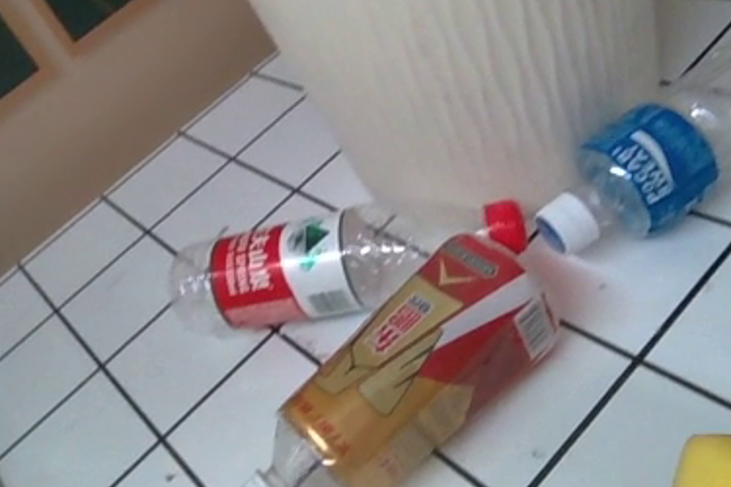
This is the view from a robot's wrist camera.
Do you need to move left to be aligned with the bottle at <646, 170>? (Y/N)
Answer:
N.
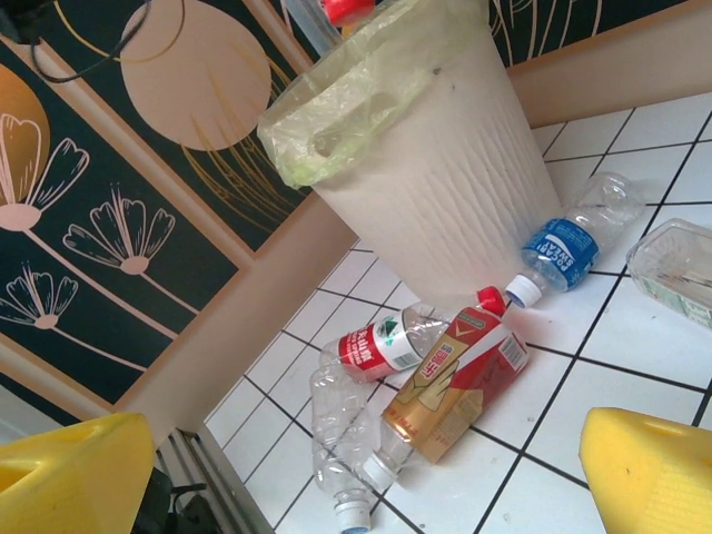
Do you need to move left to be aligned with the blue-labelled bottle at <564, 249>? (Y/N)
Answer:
N.
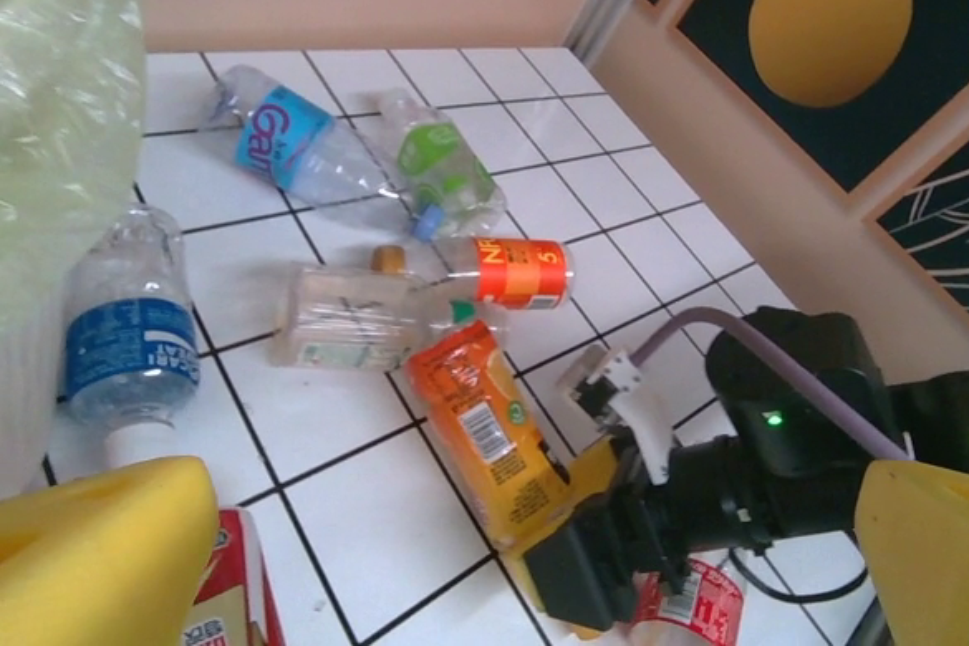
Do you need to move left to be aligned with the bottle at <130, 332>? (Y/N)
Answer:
Y.
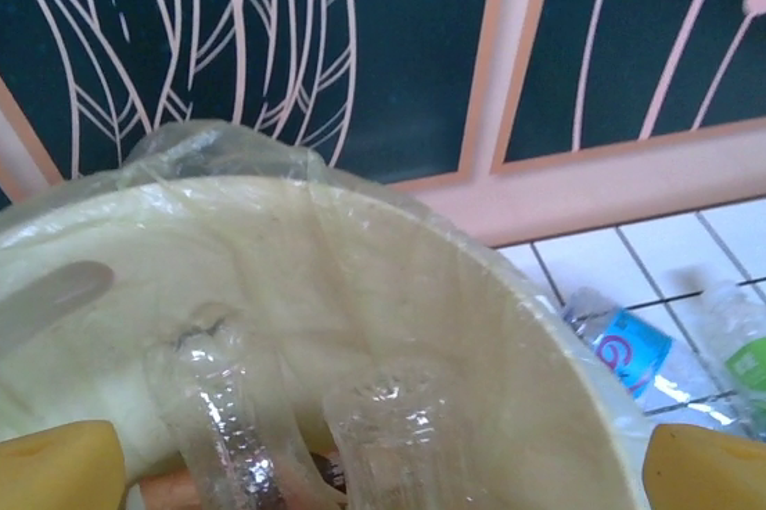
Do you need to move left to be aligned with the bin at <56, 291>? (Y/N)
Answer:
Y.
